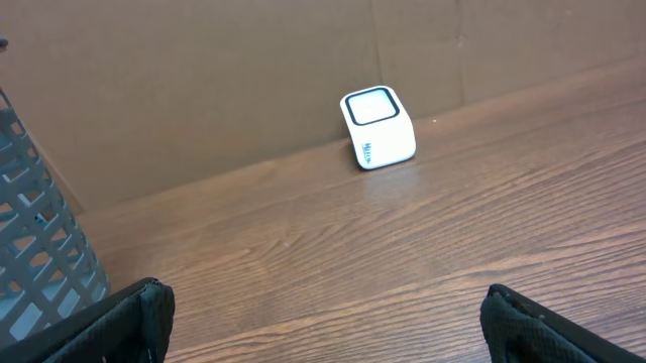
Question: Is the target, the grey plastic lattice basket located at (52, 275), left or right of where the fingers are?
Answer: Left

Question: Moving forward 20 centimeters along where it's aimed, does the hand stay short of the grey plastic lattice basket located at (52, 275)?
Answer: No

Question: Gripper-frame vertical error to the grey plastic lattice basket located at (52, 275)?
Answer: Down 12.0 centimeters

